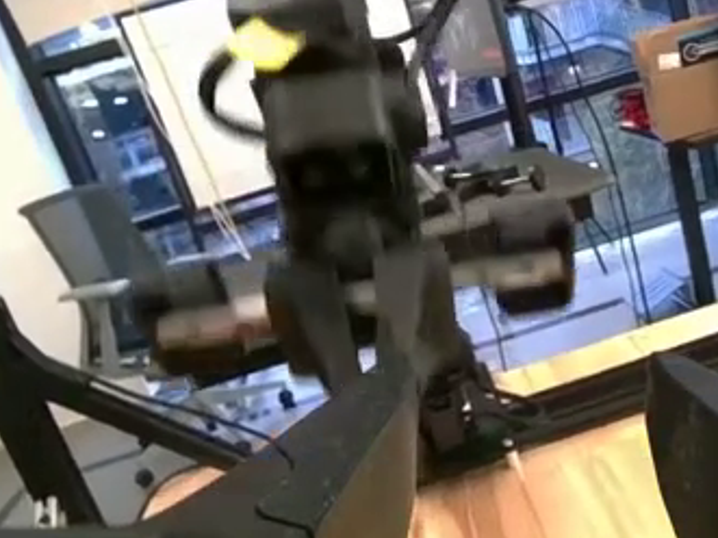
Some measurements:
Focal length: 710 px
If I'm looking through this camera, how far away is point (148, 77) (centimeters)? 315.4 cm
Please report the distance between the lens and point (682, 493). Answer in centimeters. 8.5 cm
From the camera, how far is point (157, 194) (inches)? 142.8 in
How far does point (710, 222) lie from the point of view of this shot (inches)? 131.4 in
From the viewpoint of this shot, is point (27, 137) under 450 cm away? yes
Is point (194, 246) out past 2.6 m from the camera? yes
